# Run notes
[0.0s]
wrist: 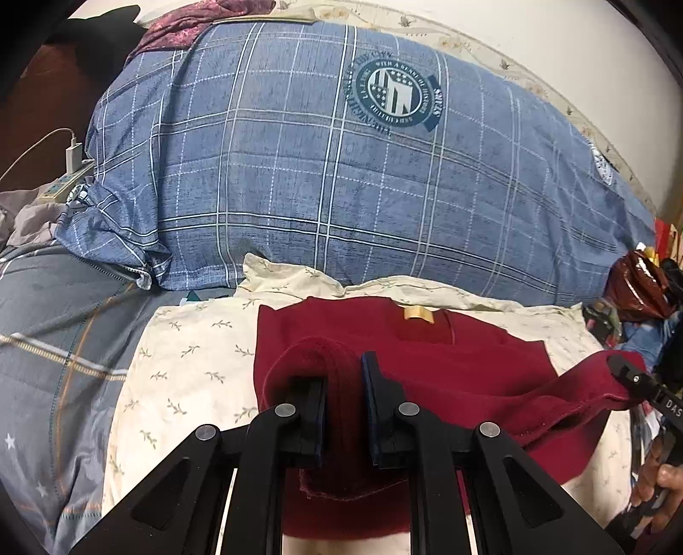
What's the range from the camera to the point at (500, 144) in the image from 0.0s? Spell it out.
fifteen inches

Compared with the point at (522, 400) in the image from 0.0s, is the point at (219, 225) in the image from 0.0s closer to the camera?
no

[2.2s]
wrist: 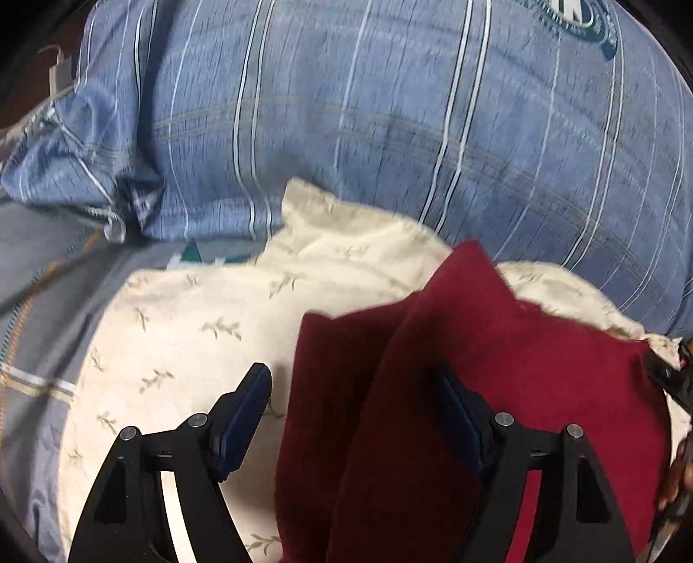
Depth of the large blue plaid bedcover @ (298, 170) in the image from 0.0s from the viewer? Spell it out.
fifteen inches

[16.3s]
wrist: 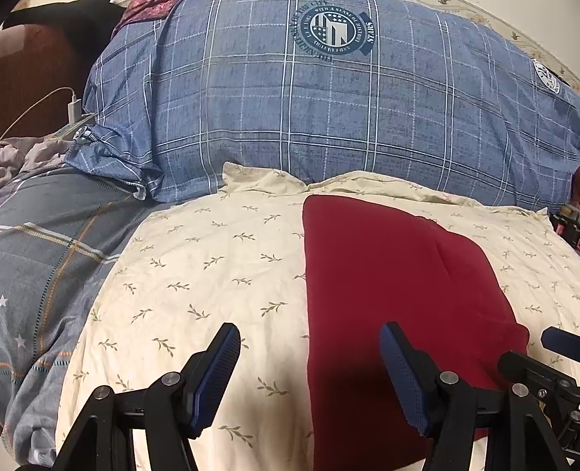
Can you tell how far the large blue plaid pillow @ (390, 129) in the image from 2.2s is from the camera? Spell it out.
six inches

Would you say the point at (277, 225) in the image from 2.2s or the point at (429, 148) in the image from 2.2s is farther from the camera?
the point at (277, 225) in the image from 2.2s

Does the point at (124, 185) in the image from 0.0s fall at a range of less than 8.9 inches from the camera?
no

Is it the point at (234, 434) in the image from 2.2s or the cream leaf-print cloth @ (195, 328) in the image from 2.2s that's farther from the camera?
the cream leaf-print cloth @ (195, 328) in the image from 2.2s

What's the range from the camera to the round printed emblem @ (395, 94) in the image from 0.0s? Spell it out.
fourteen inches

